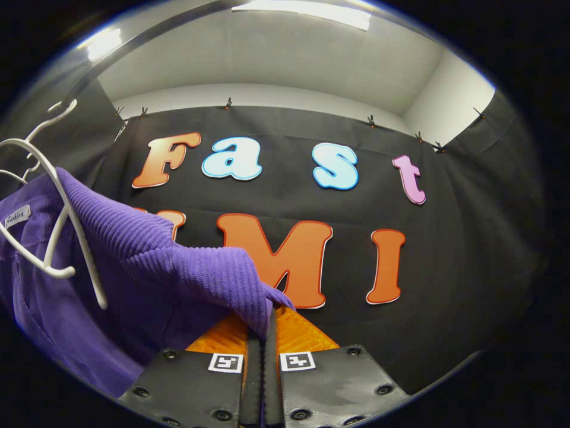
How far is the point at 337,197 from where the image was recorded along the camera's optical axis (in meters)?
0.686

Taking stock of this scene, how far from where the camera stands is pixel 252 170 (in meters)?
0.700

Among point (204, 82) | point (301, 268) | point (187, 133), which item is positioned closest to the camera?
point (301, 268)

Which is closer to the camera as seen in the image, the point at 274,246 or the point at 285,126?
the point at 274,246

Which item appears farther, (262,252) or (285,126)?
(285,126)

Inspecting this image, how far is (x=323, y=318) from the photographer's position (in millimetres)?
520

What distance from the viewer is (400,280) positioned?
0.583m

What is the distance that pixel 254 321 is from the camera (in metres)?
0.088

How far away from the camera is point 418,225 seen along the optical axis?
683 mm

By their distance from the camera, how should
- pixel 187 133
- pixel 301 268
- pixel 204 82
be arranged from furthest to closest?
pixel 204 82
pixel 187 133
pixel 301 268

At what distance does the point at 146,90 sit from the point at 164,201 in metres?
2.297

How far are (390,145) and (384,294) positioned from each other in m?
0.829

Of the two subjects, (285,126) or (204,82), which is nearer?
(285,126)

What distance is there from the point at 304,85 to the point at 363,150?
5.194 ft

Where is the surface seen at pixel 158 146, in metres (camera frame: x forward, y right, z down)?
(0.728, -0.597, -0.382)

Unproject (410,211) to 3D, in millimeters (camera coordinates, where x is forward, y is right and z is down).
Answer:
(705, 549, -14)

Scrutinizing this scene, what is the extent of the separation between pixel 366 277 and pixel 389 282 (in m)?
0.107

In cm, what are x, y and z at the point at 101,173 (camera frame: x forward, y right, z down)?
(63.9, -95.4, -25.7)

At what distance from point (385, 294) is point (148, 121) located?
60.33 inches

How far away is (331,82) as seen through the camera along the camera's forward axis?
1608 millimetres

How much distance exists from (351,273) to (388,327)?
0.310 metres

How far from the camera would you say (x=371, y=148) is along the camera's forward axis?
83.3cm

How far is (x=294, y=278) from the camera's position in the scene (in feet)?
1.835
